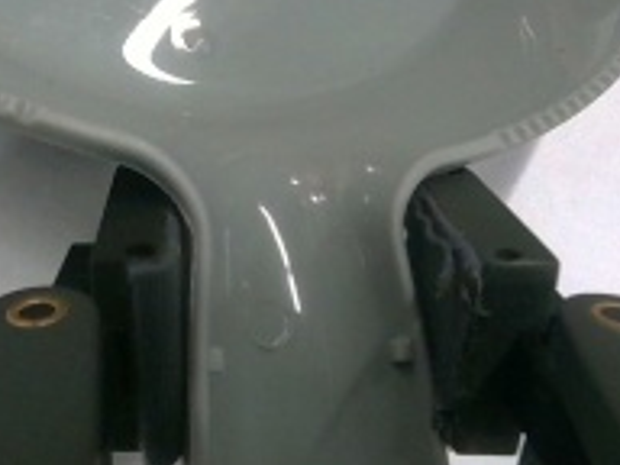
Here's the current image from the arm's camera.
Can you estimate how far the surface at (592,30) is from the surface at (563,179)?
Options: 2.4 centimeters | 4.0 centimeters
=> 4.0 centimeters
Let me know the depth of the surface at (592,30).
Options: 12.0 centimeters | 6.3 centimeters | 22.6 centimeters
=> 12.0 centimeters
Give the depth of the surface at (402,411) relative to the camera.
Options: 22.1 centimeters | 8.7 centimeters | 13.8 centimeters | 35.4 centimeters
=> 8.7 centimeters
